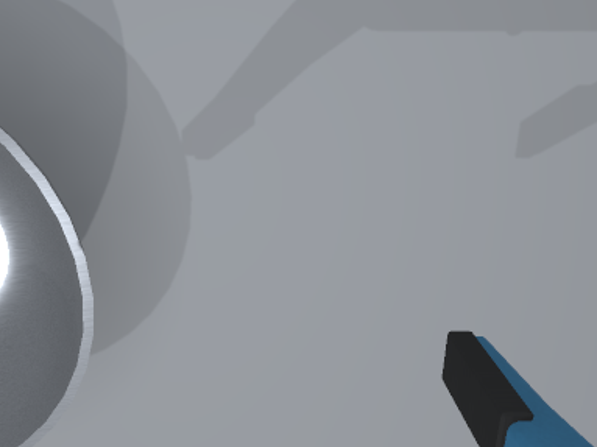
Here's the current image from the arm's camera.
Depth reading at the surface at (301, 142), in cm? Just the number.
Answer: 17.7
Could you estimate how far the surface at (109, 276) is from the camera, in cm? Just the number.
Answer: 18.7
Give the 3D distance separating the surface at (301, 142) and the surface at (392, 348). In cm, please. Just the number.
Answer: 9.0
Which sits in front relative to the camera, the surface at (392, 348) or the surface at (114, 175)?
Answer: surface at (114, 175)
